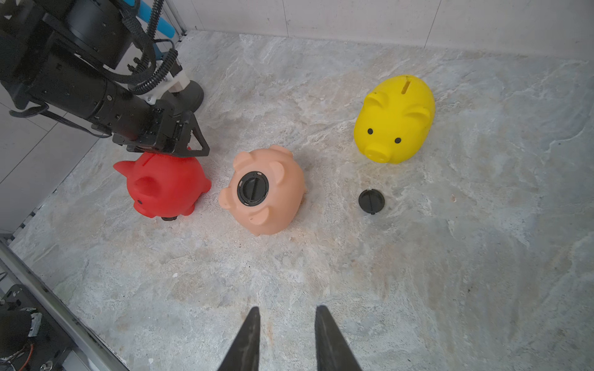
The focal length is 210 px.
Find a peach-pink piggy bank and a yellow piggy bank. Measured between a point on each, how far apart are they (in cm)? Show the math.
Peach-pink piggy bank: pixel (263, 195), depth ~ 26.4 cm
Yellow piggy bank: pixel (397, 115), depth ~ 26.4 cm
Offset in the image plane ~ 19.5 cm
Depth offset = 26.4 - 26.4 = 0.0 cm
Straight-line distance = sqrt(offset in the image plane**2 + depth offset**2) = sqrt(19.5**2 + 0.0**2) = 19.5 cm
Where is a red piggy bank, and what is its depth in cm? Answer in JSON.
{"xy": [165, 183], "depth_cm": 31.2}
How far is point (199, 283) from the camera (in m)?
0.331
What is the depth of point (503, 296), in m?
0.248
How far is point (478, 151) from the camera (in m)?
0.323
